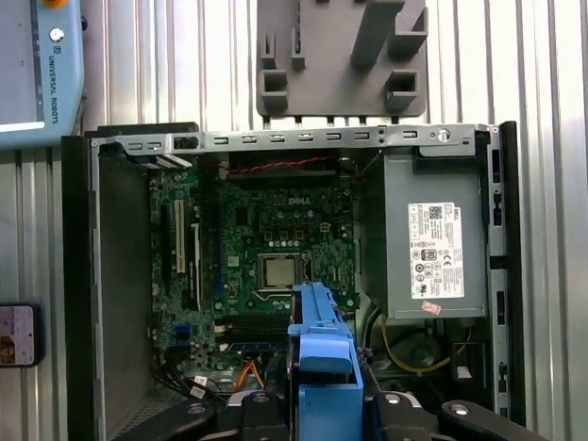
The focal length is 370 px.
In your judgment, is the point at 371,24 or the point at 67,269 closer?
the point at 67,269

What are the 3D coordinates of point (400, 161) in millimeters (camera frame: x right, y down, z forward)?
(87, -48, 304)

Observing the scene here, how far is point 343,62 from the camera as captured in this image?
1.504 ft

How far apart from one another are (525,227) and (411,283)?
0.812ft

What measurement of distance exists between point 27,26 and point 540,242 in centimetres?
67.1

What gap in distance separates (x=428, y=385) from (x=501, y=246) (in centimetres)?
20.7

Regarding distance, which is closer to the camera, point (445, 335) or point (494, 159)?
point (494, 159)

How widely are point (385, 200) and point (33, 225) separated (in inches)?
17.26

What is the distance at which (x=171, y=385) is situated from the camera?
392mm

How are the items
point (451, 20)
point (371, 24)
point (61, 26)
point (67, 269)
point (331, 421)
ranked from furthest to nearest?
point (451, 20)
point (61, 26)
point (371, 24)
point (67, 269)
point (331, 421)

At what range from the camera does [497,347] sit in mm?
289

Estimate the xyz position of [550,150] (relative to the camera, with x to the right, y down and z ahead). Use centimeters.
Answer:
(31.7, -8.7, 45.5)

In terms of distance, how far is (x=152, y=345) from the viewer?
44.2cm

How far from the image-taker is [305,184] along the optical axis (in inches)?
15.35

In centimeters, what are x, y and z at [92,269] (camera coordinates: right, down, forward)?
(-16.2, 3.9, 29.7)

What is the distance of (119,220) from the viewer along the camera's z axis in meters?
0.35

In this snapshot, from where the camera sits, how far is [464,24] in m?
0.46

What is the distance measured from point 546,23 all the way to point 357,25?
0.24 meters

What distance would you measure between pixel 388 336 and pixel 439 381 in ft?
0.24

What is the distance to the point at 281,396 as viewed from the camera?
116 millimetres

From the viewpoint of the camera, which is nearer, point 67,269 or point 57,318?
point 67,269

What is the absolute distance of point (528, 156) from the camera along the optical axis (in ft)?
1.49

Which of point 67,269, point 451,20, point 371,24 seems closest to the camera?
point 67,269
